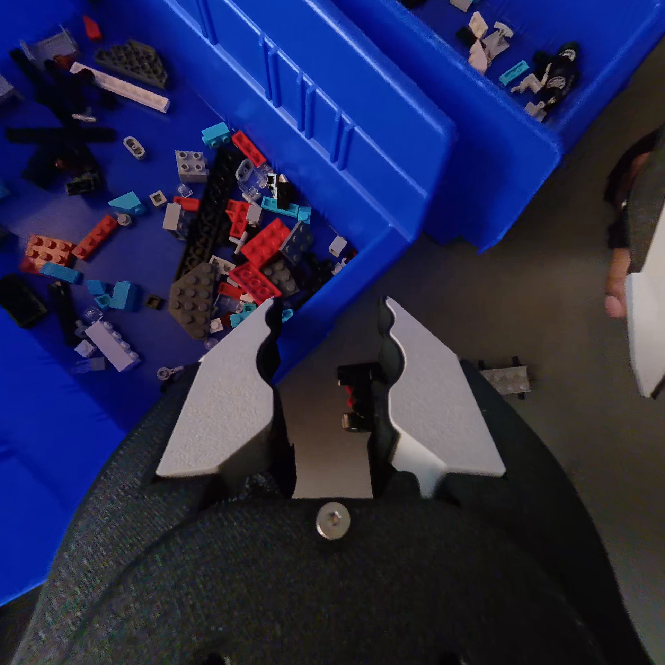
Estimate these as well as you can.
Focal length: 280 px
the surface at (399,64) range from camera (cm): 11.1
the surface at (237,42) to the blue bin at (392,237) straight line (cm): 11.7
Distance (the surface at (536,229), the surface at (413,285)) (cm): 10.5
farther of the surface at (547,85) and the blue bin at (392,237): surface at (547,85)
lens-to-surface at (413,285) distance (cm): 19.5
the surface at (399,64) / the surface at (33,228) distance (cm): 23.0
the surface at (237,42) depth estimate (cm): 13.2
